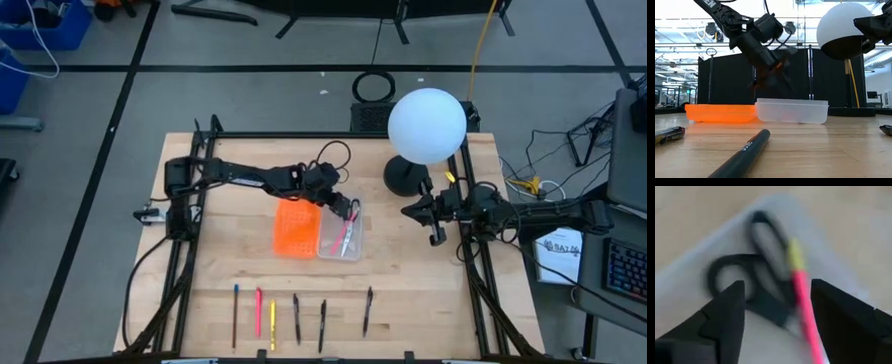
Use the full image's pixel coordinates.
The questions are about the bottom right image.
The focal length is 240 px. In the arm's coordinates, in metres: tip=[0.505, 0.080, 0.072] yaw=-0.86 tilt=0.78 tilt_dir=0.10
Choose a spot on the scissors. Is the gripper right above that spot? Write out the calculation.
Scissors: pixel (756, 276)
Where the gripper would land: (722, 294)
Offset right in the image ≈ 0.021 m
Offset up in the image ≈ 0.014 m
Image right, in the arm's axes = (cos(yaw), sin(yaw)) = (cos(-0.86), sin(-0.86)) = (0.652, -0.758)
Image up, in the arm's axes = (-sin(yaw), cos(yaw)) = (0.758, 0.652)
Move = offset right × image right + offset up × image up = 0.021 × (0.652, -0.758) + 0.014 × (0.758, 0.652) = (0.024, -0.007) m
Target = tip + move = (0.505, 0.080) + (0.024, -0.007) = (0.529, 0.073) m
Distance to move = √(0.024² + (-0.007)²) = 0.025 m
Lined up (within 0.02 m)? 0.025 ≥ 0.02, so no
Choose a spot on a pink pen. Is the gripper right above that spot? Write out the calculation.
Pink pen: pixel (806, 312)
Where the gripper would land: (722, 294)
Offset right in the image ≈ 0.062 m
Offset up in the image ≈ -0.012 m
Image right, in the arm's axes = (cos(yaw), sin(yaw)) = (cos(-0.86), sin(-0.86)) = (0.652, -0.758)
Image up, in the arm's axes = (-sin(yaw), cos(yaw)) = (0.758, 0.652)
Move = offset right × image right + offset up × image up = 0.062 × (0.652, -0.758) + (-0.012) × (0.758, 0.652) = (0.031, -0.055) m
Target = tip + move = (0.505, 0.080) + (0.031, -0.055) = (0.536, 0.025) m
Distance to move = √(0.031² + (-0.055)²) = 0.063 m
Lined up (within 0.02 m)? 0.063 ≥ 0.02, so no
